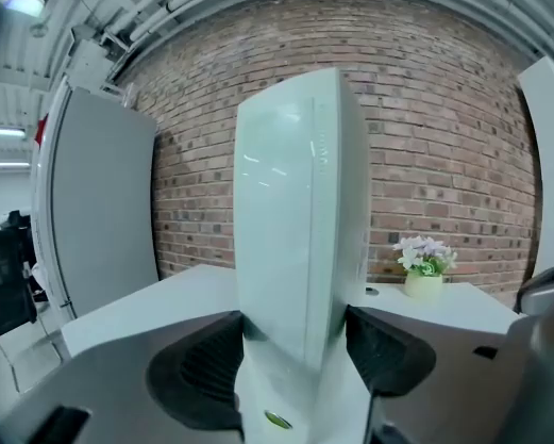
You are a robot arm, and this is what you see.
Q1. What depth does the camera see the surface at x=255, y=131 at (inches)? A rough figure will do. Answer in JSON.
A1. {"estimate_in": 3}

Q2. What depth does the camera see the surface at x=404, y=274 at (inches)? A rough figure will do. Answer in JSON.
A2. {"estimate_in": 19}

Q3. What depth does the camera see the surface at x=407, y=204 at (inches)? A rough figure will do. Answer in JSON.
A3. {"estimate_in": 18}

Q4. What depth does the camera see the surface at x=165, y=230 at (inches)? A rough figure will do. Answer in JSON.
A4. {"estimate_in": 33}

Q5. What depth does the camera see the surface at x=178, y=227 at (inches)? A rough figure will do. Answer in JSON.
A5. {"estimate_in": 32}

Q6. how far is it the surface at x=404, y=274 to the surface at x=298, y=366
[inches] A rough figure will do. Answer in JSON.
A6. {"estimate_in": 25}

